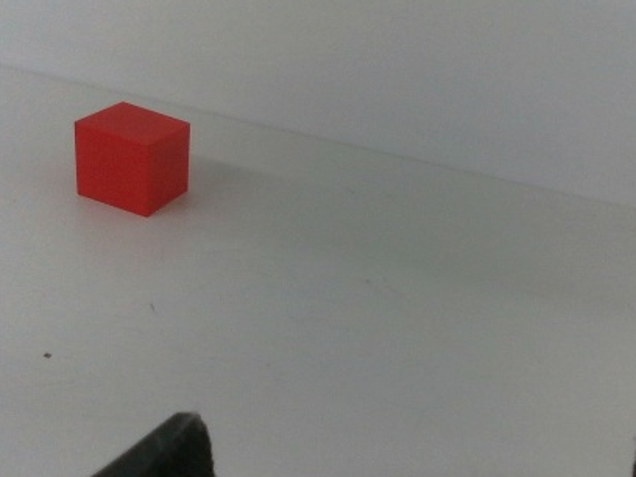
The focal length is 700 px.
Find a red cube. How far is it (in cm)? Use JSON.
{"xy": [133, 159], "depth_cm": 44.2}
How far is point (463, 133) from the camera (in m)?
0.61
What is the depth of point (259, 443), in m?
0.31
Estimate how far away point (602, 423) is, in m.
0.37
